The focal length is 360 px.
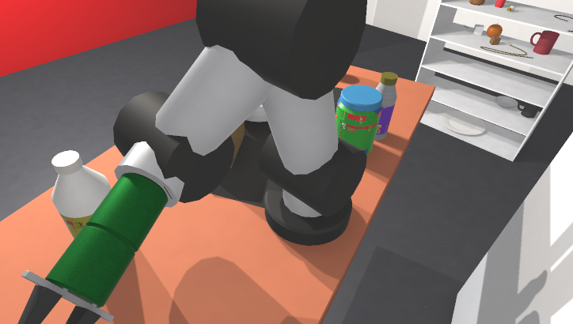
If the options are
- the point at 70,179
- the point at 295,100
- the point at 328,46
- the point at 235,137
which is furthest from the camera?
the point at 235,137

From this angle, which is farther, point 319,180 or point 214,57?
point 319,180

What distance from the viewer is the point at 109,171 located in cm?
64.4

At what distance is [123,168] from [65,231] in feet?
0.770

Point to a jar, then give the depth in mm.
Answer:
[358,115], 634 mm

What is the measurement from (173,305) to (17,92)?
2548 mm

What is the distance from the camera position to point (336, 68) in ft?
1.091

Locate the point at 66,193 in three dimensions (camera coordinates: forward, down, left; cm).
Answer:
(41.8, 3.7, 26.4)

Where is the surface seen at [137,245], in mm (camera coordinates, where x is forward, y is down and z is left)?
(372, 89, 159)

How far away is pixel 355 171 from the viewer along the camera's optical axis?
0.502 meters

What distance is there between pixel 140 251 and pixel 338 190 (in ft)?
0.995

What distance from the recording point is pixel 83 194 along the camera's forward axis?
0.423 m

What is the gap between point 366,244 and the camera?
148.9 cm

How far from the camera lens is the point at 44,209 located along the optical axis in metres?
0.570

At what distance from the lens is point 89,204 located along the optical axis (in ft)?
1.401

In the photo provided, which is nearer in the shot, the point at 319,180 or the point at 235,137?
the point at 319,180

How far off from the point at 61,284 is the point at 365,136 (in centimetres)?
52.0

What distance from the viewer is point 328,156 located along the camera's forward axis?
453 millimetres
